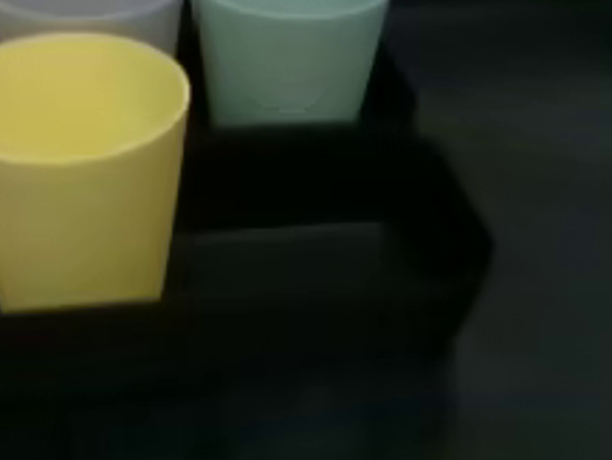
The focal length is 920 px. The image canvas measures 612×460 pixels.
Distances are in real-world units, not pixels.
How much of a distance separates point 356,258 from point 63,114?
12.6 centimetres

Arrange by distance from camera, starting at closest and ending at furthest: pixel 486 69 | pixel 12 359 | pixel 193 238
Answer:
pixel 12 359 < pixel 193 238 < pixel 486 69

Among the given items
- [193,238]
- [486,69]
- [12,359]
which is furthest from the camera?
[486,69]

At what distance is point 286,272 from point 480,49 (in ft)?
0.79

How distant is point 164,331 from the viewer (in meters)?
0.29

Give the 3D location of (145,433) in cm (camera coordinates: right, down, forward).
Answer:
(-5.1, 6.3, 29.3)

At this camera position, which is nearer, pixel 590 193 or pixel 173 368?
pixel 173 368

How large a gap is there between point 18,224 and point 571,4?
0.41 metres

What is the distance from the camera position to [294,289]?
0.34m

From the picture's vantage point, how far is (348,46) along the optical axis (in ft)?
1.18

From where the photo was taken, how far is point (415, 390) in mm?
318

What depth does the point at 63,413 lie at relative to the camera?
297 millimetres

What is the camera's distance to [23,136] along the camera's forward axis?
12.54 inches

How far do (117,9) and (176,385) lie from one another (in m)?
0.18

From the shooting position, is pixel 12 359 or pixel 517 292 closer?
pixel 12 359

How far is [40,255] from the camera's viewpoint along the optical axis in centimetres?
28.0

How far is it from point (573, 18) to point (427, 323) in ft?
1.05

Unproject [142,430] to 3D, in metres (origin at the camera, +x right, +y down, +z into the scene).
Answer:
(-0.052, 0.063, 0.294)

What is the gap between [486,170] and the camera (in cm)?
43.5

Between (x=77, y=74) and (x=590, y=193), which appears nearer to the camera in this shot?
(x=77, y=74)

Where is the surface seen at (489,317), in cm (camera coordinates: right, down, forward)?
(6.7, 3.1, 35.1)

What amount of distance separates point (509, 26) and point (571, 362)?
276 mm

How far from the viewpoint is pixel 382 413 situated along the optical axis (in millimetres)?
309
